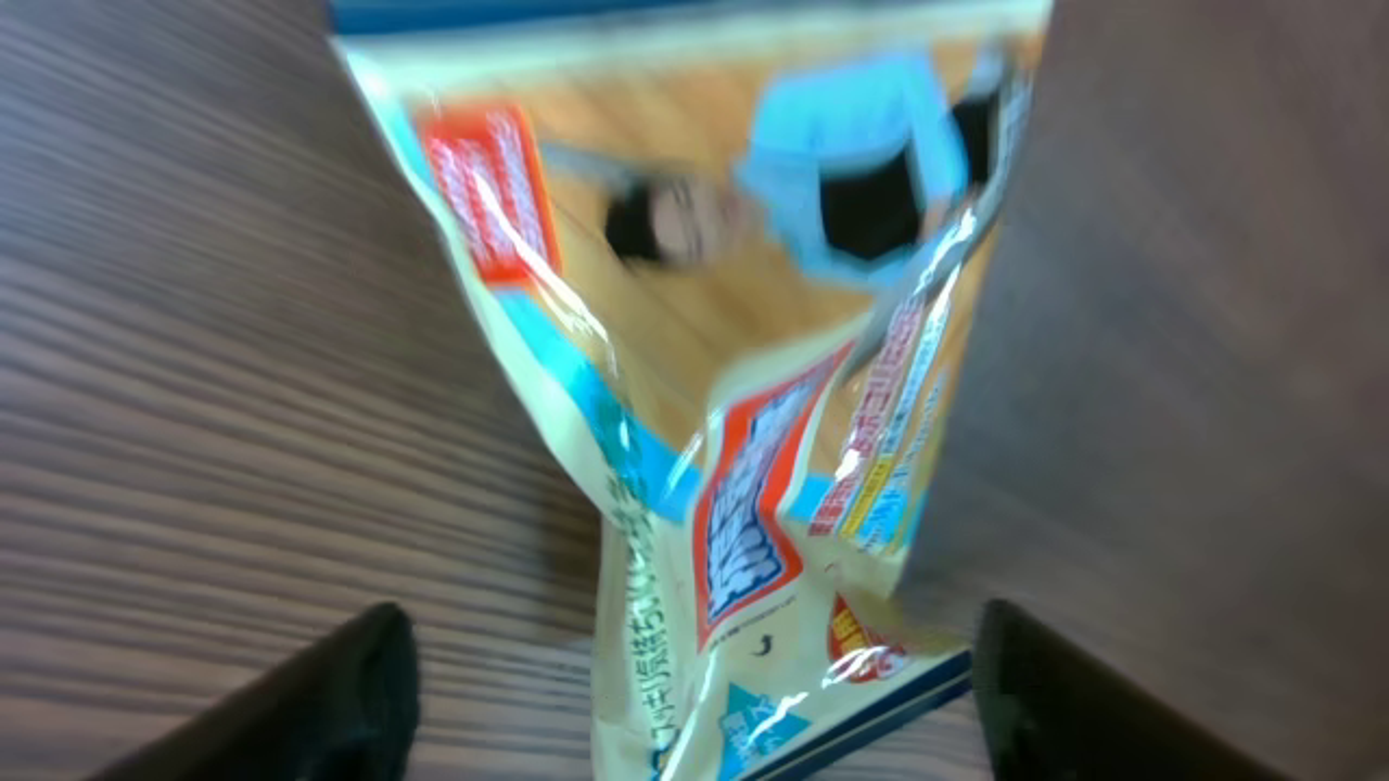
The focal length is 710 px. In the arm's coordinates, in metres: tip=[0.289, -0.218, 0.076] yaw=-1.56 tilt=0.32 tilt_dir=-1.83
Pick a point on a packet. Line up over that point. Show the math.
Packet: at (706, 172)
Where the gripper would land: (632, 488)
Offset right in the image: about 0.018 m
Offset up in the image: about 0.049 m
Image right, in the arm's axes = (cos(yaw), sin(yaw)) = (cos(-1.56), sin(-1.56)) = (0.011, -1.000)
Image up, in the arm's axes = (-sin(yaw), cos(yaw)) = (1.000, 0.011)
Move = offset right * image right + offset up * image up = 0.018 * (0.011, -1.000) + 0.049 * (1.000, 0.011) = (0.049, -0.017) m
Target = tip + move = (0.289, -0.218) + (0.049, -0.017) = (0.338, -0.235) m
Length of the move = sqrt(0.049^2 + (-0.017)^2) = 0.052 m
Lined up to begin with (within 0.02 m)? 0.052 >= 0.02, so no
